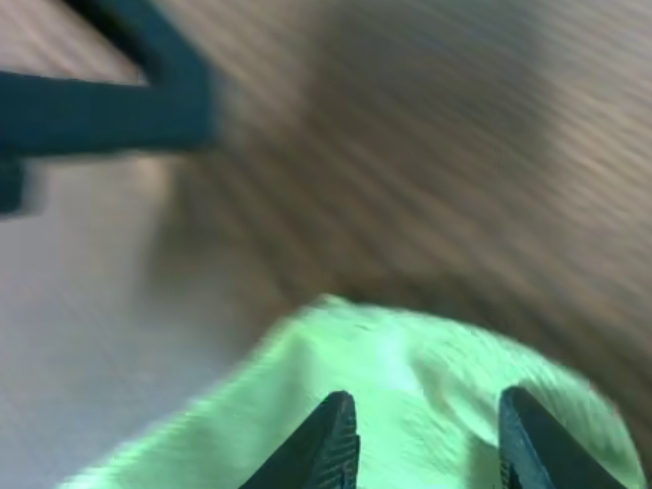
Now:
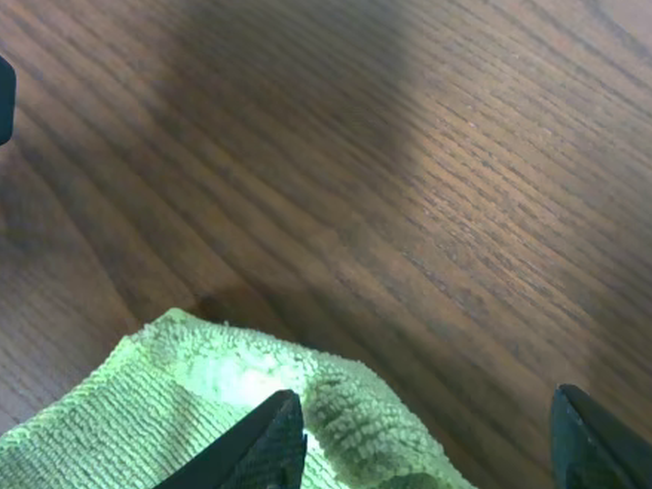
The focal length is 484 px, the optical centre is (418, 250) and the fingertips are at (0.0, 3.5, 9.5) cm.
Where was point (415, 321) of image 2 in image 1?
[557, 311]
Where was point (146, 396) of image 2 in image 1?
[306, 374]
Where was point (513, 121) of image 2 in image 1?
out of view
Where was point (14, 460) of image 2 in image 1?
[202, 426]
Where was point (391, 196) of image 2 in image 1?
[532, 187]
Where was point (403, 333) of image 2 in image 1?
[542, 320]
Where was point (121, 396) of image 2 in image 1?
[285, 373]
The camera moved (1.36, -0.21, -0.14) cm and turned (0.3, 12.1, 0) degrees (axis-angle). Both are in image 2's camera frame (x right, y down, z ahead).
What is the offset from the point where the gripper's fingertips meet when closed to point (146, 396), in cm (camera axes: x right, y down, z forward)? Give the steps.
Match in image 1: (306, 374)
Lens distortion: small
With the camera's turn undone = (306, 374) rotated by (-0.3, -12.1, 0) degrees = (191, 386)
Shift in x = 191 - 146 = 45 px
Pixels from centre = 191 - 418 = -227 px
Depth = (focal length * move right - pixels from centre * move ahead) / shift = (484 * 1.36 - (-227) * (-0.14)) / 45 = (658.24 - 31.78) / 45 = 626.46 / 45 = 13.9 cm
Right of the camera = (x - centre x) * depth / focal length = (146 - 418) * 13.9 / 484 = -7.8 cm
Down from the camera = (y - centre y) * depth / focal length = (396 - 250) * 13.9 / 484 = 4.2 cm
From the fingertips = (right, down, depth) - fingertips = (-7.8, 4.2, 13.9) - (0.0, 3.5, 9.5) = (-7.8, 0.7, 4.4) cm
Between the fingers? no
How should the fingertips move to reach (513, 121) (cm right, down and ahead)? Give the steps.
Match in image 1: out of view, so can't triangulate
Depth ≈ 19.6 cm
Right of the camera = (x - centre x) * depth / focal length = (513 - 418) * 19.6 / 484 = 3.8 cm
Down from the camera = (y - centre y) * depth / focal length = (121 - 250) * 19.6 / 484 = -5.2 cm
From the fingertips = (right, down, depth) - fingertips = (3.8, -5.2, 19.6) - (0.0, 3.5, 9.5) = (3.8, -8.7, 10.1) cm
Between the fingers? no
